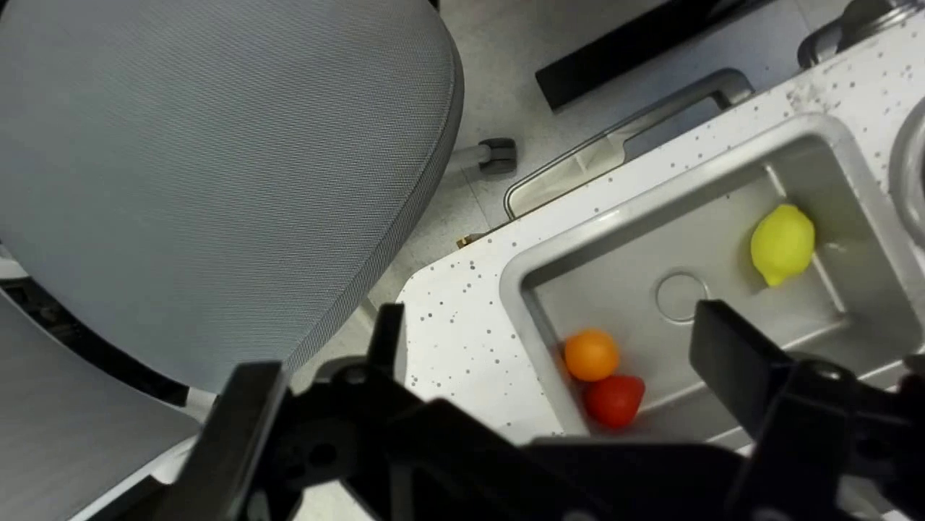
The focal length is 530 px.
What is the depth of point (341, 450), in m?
0.115
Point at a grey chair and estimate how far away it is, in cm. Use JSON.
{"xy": [238, 166], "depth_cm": 49.1}
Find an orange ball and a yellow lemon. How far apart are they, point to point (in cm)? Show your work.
Orange ball: pixel (592, 354), depth ≈ 39.5 cm
Yellow lemon: pixel (784, 244), depth ≈ 37.3 cm
Offset across the image ≈ 15.3 cm
Depth offset = 39.5 - 37.3 = 2.2 cm
Straight-line distance = sqrt(offset across the image^2 + depth offset^2) = sqrt(15.3^2 + 2.2^2) = 15.5 cm
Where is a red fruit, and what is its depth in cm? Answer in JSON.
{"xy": [614, 401], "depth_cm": 38.6}
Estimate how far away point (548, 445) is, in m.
0.095
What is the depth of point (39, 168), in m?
0.521
